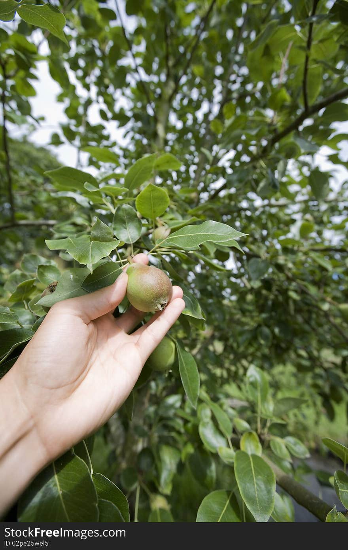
The distance from the camera to the green leaf near (202, 235) is 275 millimeters.
The small green pear near (148, 287) and the green leaf near (202, 235) sit about 64 millimeters from each other.
The depth at the small green pear near (148, 287) is 281 millimeters.
The photo places the spot at pixel (9, 415) at a depth of 247 millimeters.
